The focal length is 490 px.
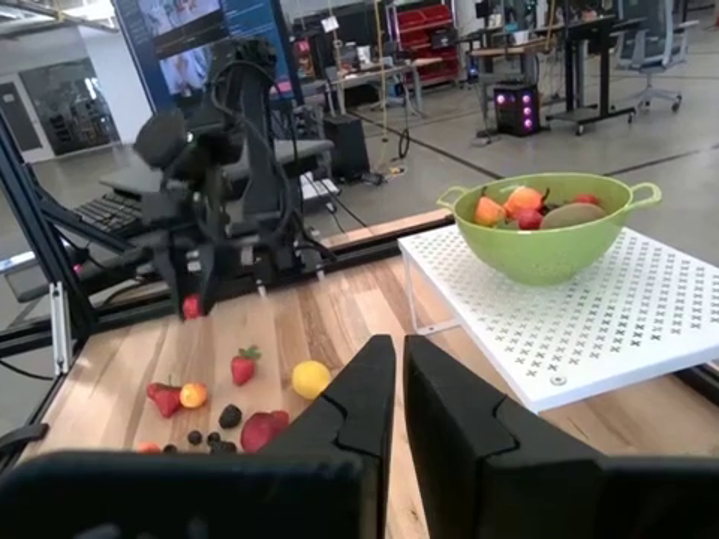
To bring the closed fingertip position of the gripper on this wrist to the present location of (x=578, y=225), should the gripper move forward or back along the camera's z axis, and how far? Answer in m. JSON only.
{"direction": "forward", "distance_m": 0.256}

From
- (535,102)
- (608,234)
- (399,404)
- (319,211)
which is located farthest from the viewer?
(535,102)

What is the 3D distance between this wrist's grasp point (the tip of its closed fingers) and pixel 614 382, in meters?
0.279

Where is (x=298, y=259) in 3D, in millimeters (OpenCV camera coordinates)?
(-108, -17, 875)

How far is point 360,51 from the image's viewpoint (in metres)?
4.648

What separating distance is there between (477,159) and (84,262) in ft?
11.496

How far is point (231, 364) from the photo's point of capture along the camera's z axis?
2.077 ft

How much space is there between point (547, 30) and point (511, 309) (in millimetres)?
4704

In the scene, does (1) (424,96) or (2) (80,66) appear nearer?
(2) (80,66)

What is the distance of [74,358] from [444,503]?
838mm

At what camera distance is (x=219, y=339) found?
0.742 m

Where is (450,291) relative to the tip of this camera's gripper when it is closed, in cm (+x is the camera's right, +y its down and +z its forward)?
(7.6, 0.1, 35.3)

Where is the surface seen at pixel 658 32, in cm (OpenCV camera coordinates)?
(239.3, -190.1, 390.6)

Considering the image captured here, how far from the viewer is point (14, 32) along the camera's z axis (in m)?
4.128

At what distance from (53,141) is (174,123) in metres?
4.775

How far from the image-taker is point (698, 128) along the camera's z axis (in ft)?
12.201

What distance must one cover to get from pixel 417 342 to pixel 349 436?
42 millimetres

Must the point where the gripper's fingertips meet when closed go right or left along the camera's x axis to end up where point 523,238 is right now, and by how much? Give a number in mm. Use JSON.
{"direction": "right", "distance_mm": 117}

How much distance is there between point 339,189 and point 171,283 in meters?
3.487

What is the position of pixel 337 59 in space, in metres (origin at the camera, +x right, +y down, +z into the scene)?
(-0.206, -1.995, 4.629)

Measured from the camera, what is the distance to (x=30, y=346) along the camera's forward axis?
836 mm

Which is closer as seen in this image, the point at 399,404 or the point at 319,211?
the point at 399,404

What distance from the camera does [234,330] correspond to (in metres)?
0.758

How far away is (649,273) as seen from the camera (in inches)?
16.84

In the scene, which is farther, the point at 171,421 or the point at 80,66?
the point at 80,66

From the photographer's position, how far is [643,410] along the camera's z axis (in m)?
0.472

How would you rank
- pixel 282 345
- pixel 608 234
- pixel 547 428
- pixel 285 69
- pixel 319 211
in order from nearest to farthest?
pixel 547 428 → pixel 608 234 → pixel 282 345 → pixel 285 69 → pixel 319 211
